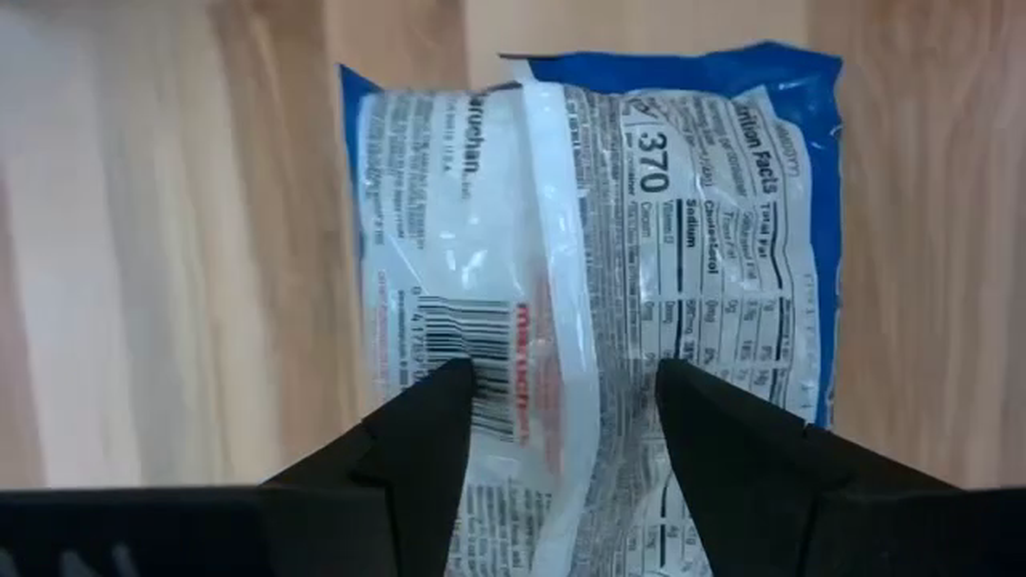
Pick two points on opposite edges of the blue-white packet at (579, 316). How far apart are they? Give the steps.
Real span ≈ 10.4 cm
Edges: (365, 324), (838, 307)
Span in the image = √((838 − 365)² + (324 − 307)²) = 473 px
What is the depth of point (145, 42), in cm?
17.3
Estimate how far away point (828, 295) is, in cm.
11.4
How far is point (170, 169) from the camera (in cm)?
18.1
